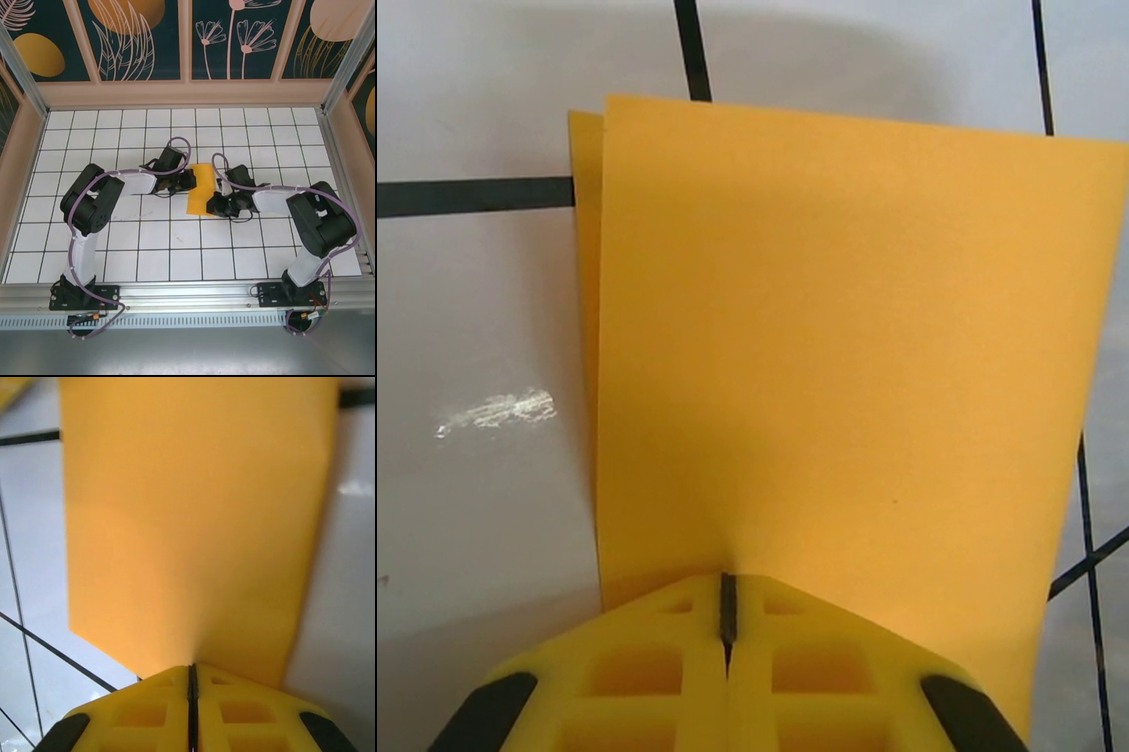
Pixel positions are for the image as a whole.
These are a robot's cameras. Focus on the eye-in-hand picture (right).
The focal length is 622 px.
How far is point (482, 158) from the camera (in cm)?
7.6
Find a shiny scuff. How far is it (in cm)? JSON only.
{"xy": [495, 412], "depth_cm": 7.7}
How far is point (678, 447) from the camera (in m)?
0.088
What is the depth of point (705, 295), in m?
0.085
